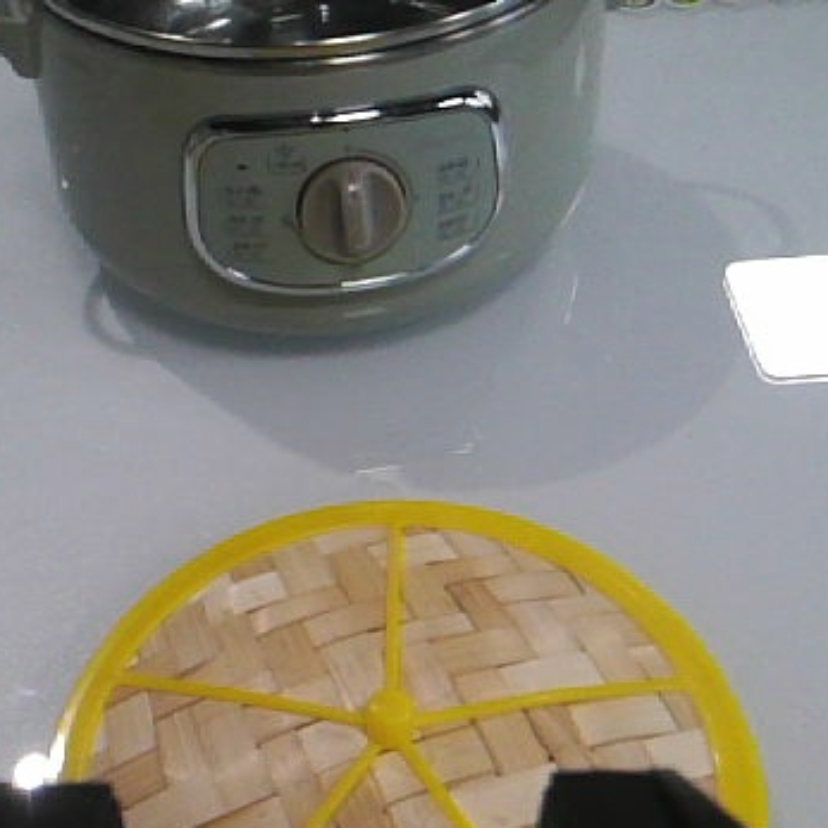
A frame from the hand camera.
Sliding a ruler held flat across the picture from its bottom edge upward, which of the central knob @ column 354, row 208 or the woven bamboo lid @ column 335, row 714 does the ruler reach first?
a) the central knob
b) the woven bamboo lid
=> b)
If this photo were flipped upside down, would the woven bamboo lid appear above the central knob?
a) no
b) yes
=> b)
